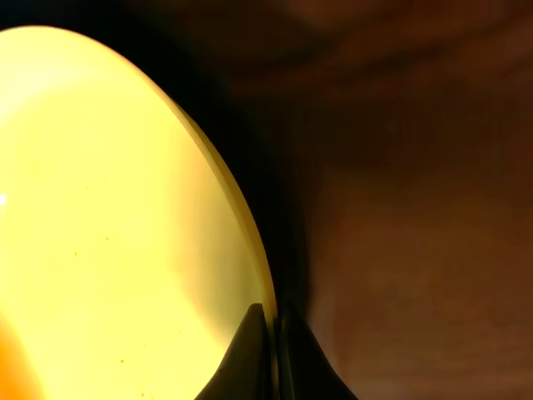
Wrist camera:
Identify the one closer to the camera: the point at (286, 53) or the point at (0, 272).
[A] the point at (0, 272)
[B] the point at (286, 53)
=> A
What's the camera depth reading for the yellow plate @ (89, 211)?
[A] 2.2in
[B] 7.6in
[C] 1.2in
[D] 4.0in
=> D
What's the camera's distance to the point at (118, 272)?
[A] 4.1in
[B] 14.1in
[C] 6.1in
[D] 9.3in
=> A
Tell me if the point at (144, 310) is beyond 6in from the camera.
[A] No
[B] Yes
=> A
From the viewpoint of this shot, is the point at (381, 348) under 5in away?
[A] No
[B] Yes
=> A
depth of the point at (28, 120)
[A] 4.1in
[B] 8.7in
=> A
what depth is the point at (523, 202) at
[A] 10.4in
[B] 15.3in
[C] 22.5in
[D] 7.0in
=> D
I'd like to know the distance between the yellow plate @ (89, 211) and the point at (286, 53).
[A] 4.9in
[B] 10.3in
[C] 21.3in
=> A
